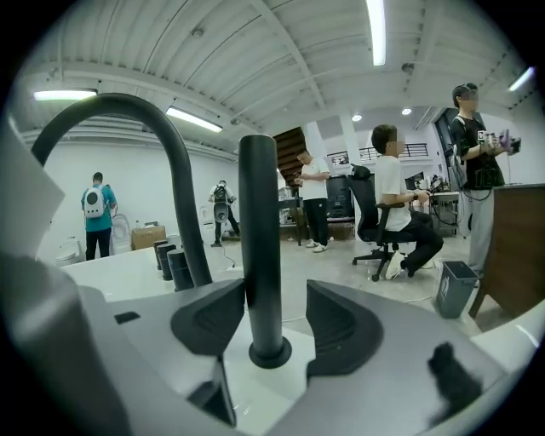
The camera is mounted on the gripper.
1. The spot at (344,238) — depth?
approximately 239.3 cm
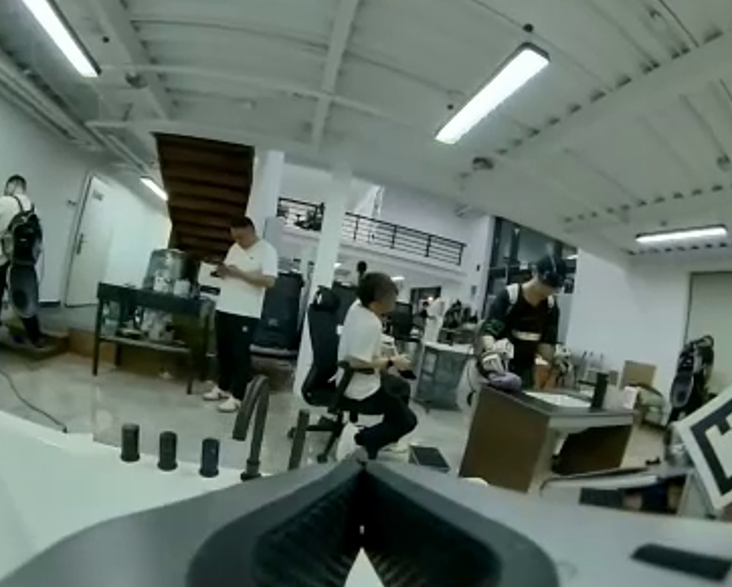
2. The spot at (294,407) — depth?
approximately 280.2 cm
